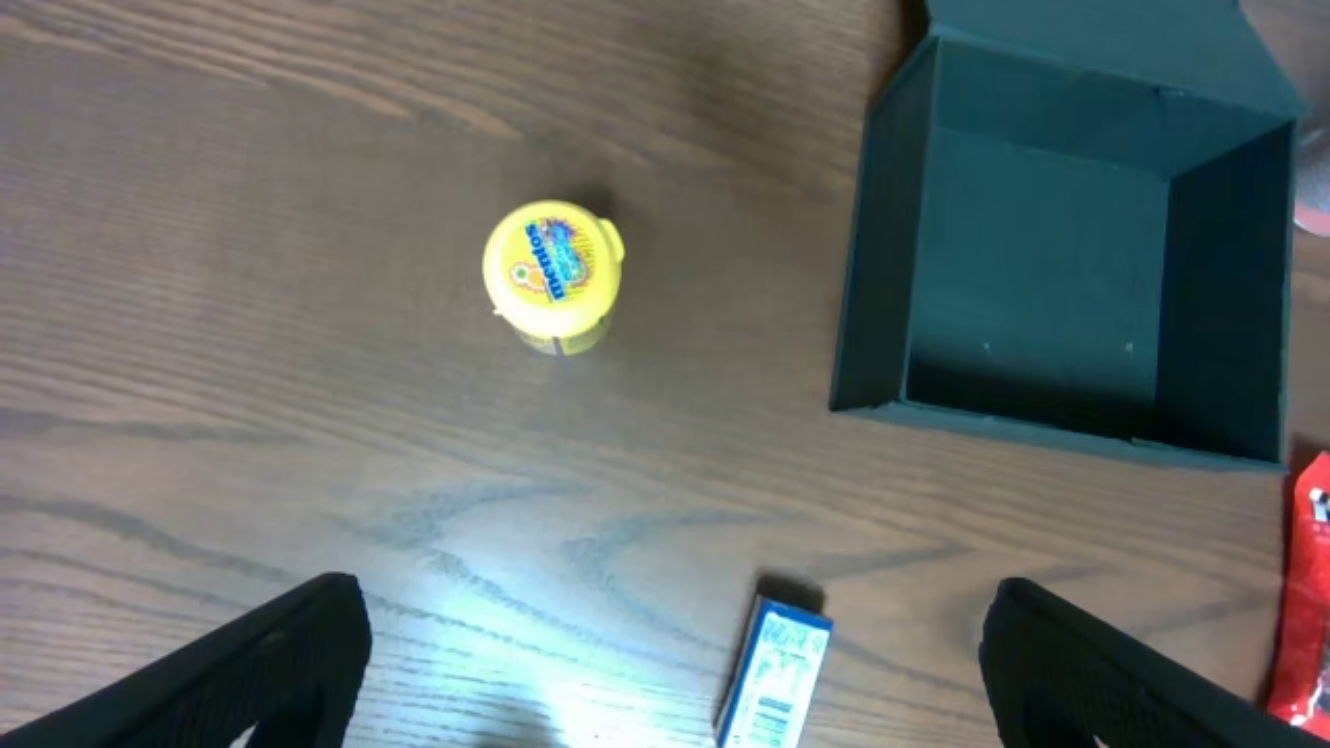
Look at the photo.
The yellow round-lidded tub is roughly 6 centimeters across.
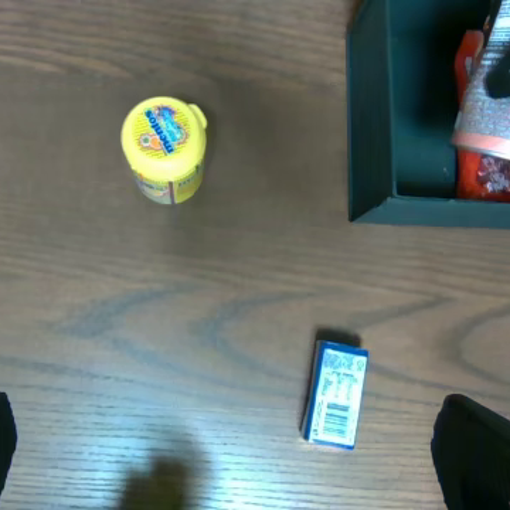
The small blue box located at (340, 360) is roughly 4 centimeters across.
